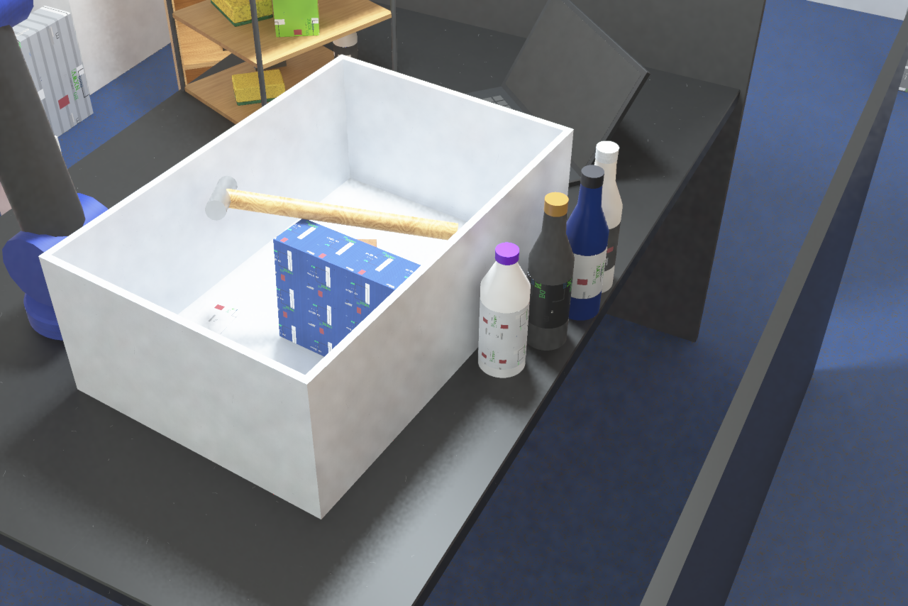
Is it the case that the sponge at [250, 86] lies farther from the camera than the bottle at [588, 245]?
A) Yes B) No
A)
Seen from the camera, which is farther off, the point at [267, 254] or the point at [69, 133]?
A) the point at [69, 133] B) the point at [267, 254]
A)
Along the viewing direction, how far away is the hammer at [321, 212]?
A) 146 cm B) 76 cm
A)
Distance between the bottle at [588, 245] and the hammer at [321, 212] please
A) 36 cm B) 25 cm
A)
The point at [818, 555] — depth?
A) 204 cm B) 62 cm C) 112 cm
A)
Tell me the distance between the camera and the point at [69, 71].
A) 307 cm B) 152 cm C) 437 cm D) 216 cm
A)
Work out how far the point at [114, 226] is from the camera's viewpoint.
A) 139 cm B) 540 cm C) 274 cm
A)
